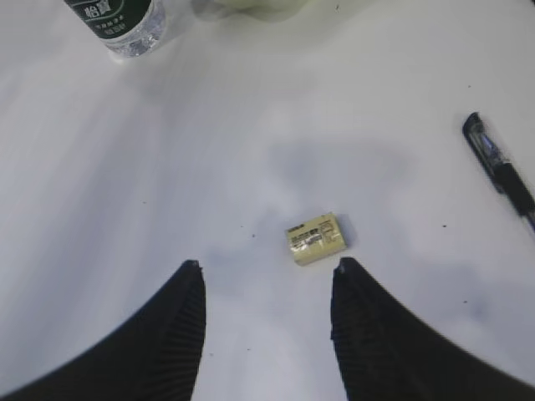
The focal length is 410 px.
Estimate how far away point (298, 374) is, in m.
0.23
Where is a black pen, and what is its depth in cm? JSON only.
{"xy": [501, 171], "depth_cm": 23.2}
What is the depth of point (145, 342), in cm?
7.5
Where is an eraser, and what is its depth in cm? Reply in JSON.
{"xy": [316, 237], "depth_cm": 24.6}
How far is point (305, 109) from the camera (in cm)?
30.2
